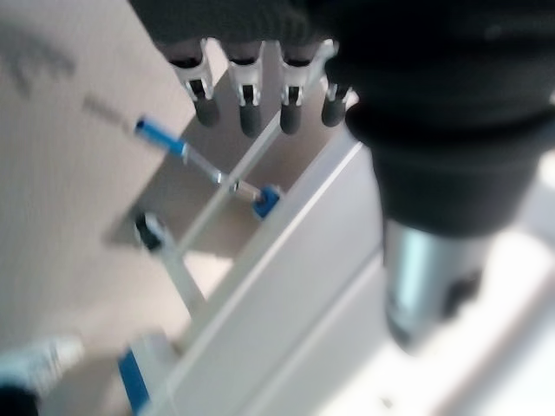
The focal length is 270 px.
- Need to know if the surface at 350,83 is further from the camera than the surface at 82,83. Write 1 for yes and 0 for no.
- 0
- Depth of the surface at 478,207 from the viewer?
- 3.0 in
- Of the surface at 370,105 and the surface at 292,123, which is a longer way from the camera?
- the surface at 292,123
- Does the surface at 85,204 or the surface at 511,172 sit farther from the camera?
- the surface at 85,204
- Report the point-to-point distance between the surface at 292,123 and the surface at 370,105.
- 6.0 in
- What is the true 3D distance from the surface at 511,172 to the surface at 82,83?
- 27.7 in
